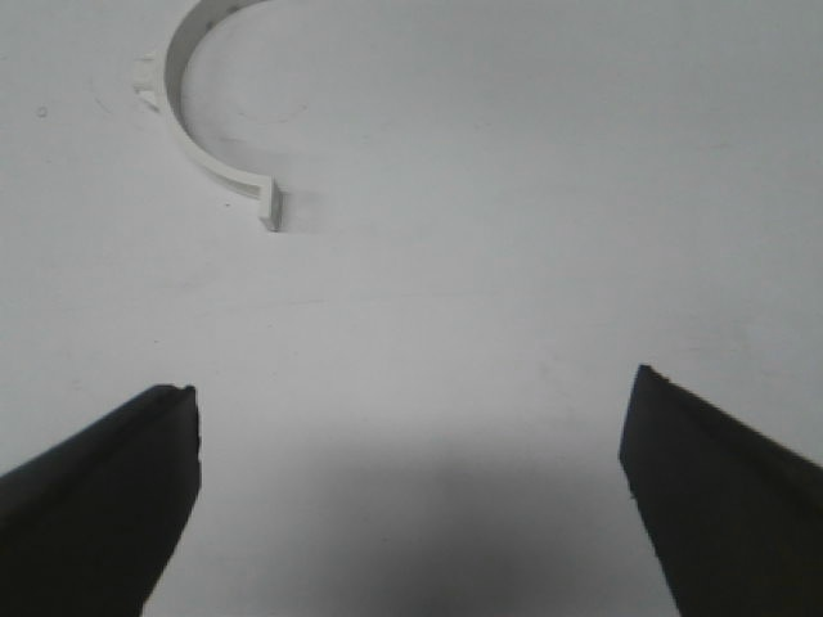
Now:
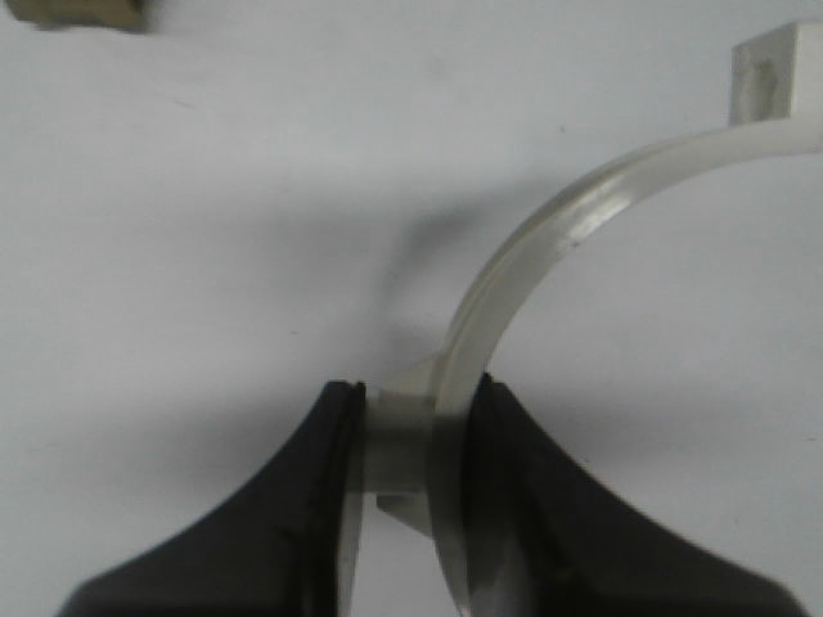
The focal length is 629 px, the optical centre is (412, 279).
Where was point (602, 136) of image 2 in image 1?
out of view
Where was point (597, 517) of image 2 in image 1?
on the gripper
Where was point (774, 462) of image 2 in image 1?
out of view
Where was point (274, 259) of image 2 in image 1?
[614, 33]
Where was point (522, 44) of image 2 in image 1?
out of view
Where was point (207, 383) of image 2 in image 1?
[576, 98]
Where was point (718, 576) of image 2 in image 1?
on the gripper
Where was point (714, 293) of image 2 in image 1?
out of view
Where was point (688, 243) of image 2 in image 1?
out of view
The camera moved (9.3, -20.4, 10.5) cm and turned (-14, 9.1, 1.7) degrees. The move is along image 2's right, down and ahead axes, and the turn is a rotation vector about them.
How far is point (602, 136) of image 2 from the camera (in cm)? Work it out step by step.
In image 1: out of view, so can't triangulate
Depth ≈ 21.5 cm
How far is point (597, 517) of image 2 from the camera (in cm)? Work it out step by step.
In image 1: it moves with the camera, so can't triangulate
Depth ≈ 7.4 cm
